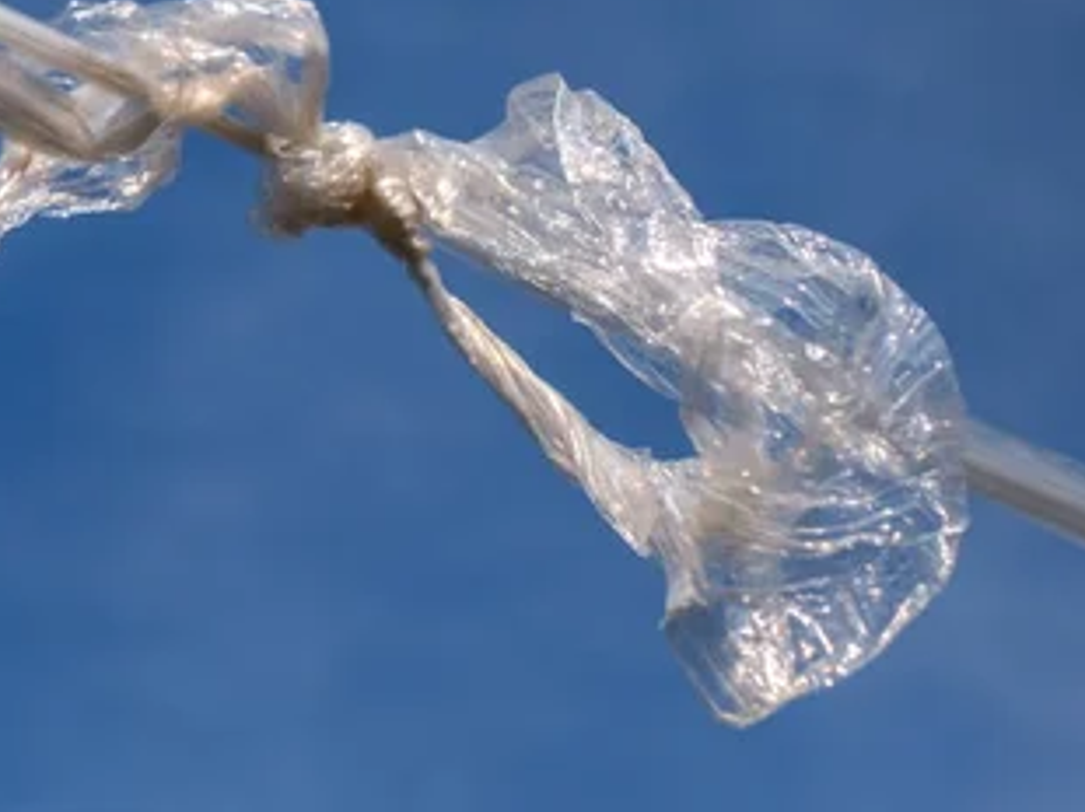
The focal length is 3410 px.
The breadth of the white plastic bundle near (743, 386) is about 0.086 meters.
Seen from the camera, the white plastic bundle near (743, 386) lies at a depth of 0.795 meters.
